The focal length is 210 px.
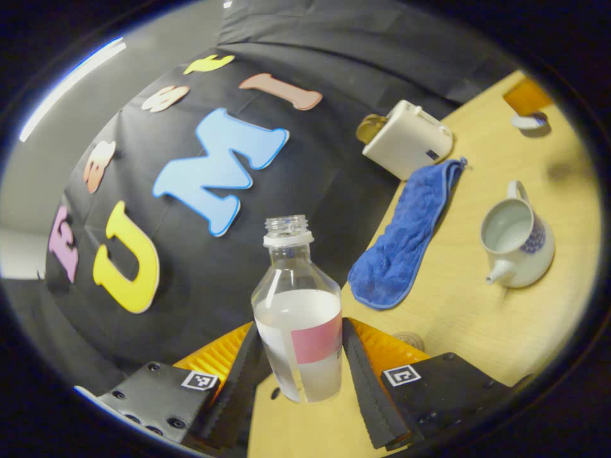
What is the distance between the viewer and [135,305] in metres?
0.399

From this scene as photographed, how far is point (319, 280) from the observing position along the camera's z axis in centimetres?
11.2

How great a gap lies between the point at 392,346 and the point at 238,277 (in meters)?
0.428

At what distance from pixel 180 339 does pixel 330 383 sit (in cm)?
52.6

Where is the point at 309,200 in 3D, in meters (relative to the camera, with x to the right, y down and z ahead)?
(0.009, -0.079, 0.494)

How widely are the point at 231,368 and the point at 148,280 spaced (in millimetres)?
528

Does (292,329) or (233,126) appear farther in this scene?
(233,126)

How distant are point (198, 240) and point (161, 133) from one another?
17.56 inches

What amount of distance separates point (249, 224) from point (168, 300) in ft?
1.081

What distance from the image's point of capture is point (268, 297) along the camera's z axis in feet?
0.351

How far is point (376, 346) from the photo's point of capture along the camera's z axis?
8.9 centimetres

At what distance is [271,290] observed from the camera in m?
0.108

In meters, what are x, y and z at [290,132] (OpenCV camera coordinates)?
(-0.037, -0.297, 0.495)

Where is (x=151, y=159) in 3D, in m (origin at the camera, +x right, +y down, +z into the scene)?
(-0.472, -0.251, 0.464)

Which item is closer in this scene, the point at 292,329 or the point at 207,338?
the point at 292,329

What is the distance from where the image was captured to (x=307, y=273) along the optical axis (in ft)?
0.366

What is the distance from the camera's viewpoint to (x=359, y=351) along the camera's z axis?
0.283ft

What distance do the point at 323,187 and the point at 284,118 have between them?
25.1cm

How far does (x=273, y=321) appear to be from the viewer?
100 millimetres

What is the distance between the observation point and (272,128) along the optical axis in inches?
19.15

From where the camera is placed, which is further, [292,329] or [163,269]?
[163,269]
